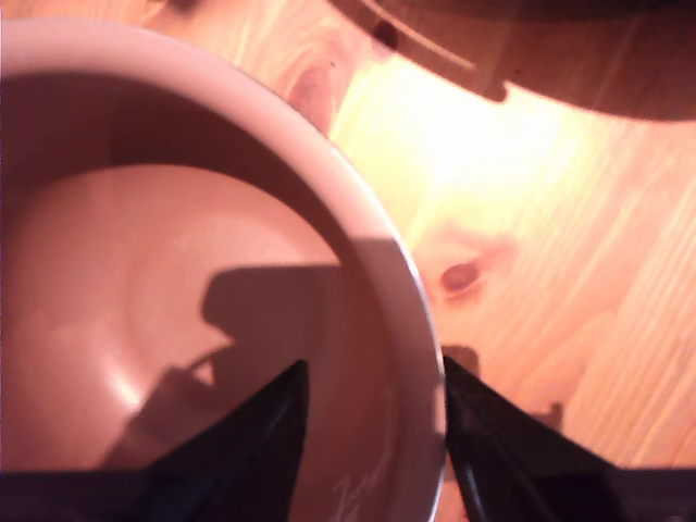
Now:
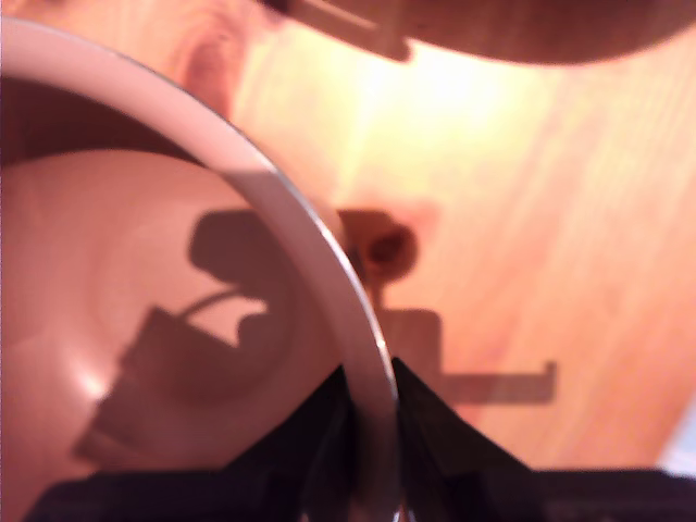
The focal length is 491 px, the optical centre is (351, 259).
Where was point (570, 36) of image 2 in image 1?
[657, 95]
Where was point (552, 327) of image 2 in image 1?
[620, 377]
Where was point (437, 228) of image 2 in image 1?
[513, 263]
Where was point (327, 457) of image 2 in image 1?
on the gripper
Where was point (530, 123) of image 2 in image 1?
[613, 171]
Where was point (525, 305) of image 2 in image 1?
[594, 350]
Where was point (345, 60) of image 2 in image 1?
[442, 95]
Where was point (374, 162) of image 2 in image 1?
[458, 192]
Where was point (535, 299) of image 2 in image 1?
[605, 345]
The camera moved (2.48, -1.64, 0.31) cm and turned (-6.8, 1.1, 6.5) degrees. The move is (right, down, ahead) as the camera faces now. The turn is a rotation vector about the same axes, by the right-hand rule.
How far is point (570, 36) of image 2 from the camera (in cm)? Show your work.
Same point in image 1: (657, 95)
Lens distortion: small
Corrected for the turn = (657, 95) rotated by (6.8, -1.1, -6.5) degrees = (635, -6)
Disparity in x = 635 - 570 = 65 px
Pixels from centre = 635 - 351 = 284 px
Depth = (focal length * move right - pixels from centre * move ahead) / disparity = (491 * 2.48 - 284 * 0.31) / 65 = (1217.68 - 88.04) / 65 = 1129.64 / 65 = 17.4 cm
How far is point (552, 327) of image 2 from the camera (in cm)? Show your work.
Same point in image 1: (620, 377)
Lens distortion: small
Corrected for the turn = (620, 377) rotated by (6.8, -1.1, -6.5) degrees = (611, 286)
Disparity in x = 611 - 552 = 59 px
Pixels from centre = 611 - 351 = 260 px
Depth = (focal length * move right - pixels from centre * move ahead) / disparity = (491 * 2.48 - 260 * 0.31) / 59 = (1217.68 - 80.6) / 59 = 1137.08 / 59 = 19.3 cm
